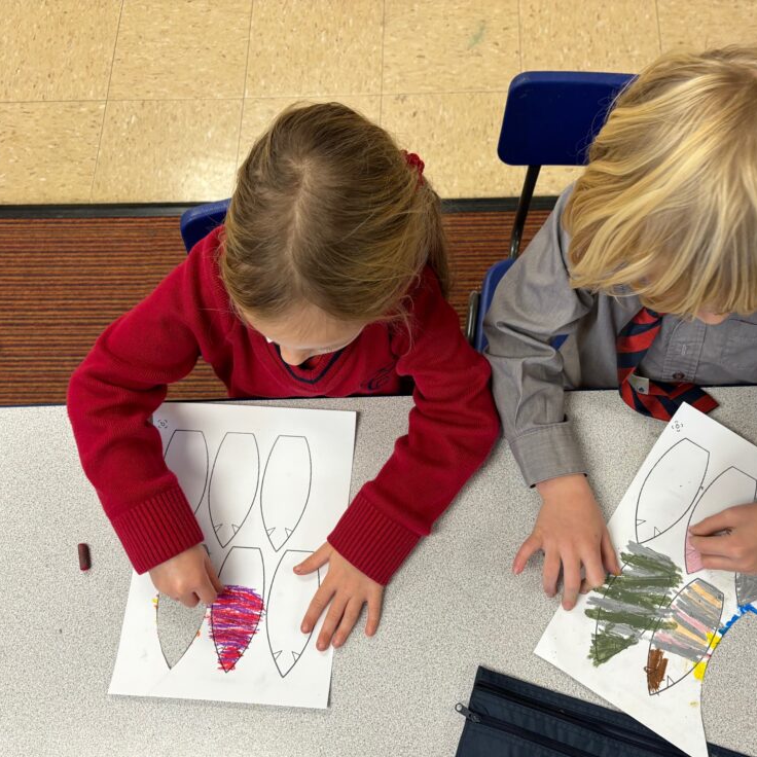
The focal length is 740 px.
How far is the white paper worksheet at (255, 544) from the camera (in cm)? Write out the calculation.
Opposite edges: (253, 404), (222, 703)
Actual size: about 32.2 cm
Size in pixels = sqrt((253 - 222)^2 + (703 - 404)^2) = 301 px
Distance = focal length * actual size / size in pixels = 740 * 32.2 / 301 = 79.2 cm
